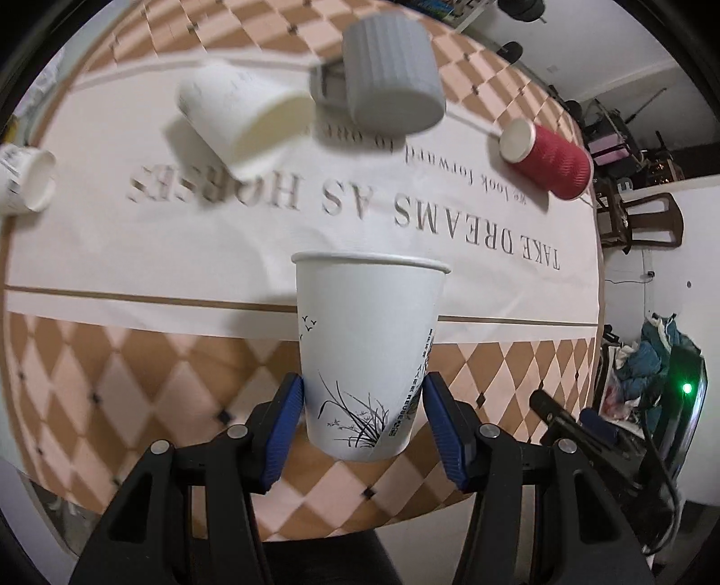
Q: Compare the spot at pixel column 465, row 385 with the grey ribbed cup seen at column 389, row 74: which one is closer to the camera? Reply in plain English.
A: Looking at the spot at pixel column 465, row 385 and the grey ribbed cup seen at column 389, row 74, the camera sits closer to the grey ribbed cup seen at column 389, row 74.
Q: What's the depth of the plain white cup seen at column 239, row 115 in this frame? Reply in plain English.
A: In this image, the depth of the plain white cup seen at column 239, row 115 is roughly 117 mm.
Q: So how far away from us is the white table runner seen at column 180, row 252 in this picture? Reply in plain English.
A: Looking through the camera, the white table runner seen at column 180, row 252 is about 167 mm away.
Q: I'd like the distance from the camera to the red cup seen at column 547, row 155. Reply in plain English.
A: The camera is separated from the red cup seen at column 547, row 155 by 218 mm.
